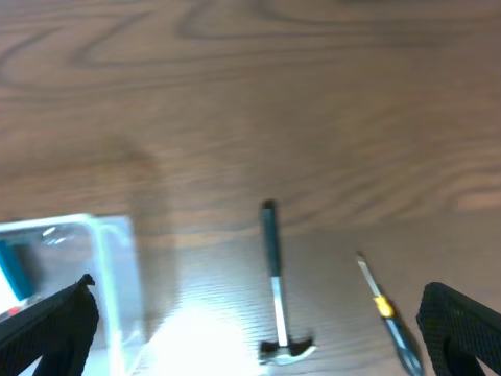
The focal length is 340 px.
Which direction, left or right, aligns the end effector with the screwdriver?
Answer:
right
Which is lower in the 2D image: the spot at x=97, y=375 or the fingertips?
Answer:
The spot at x=97, y=375
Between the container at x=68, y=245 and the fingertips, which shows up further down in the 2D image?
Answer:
The fingertips
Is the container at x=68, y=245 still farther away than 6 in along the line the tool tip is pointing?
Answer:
Yes
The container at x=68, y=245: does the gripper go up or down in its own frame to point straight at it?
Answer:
down
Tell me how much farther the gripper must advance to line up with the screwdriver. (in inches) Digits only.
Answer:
7.9
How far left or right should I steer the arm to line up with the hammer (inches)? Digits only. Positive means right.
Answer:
1.2
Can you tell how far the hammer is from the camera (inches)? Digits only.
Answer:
15.3
